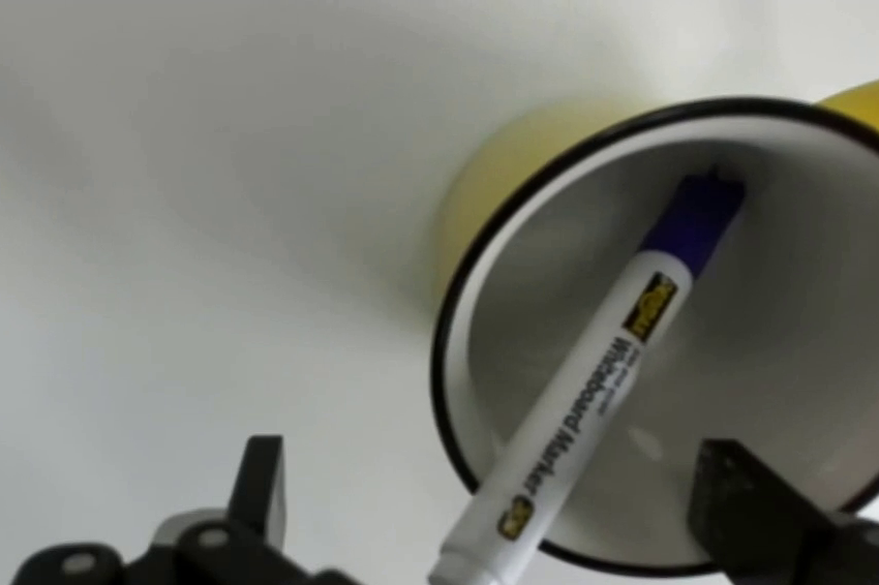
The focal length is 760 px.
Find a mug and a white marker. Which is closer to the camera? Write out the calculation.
Mug: pixel (804, 365), depth ≈ 17.3 cm
White marker: pixel (491, 544), depth ≈ 14.6 cm
Comparison: 14.6 < 17.3
Answer: white marker
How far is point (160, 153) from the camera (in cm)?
21.6
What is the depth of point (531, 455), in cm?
15.8
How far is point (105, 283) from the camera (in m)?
0.233
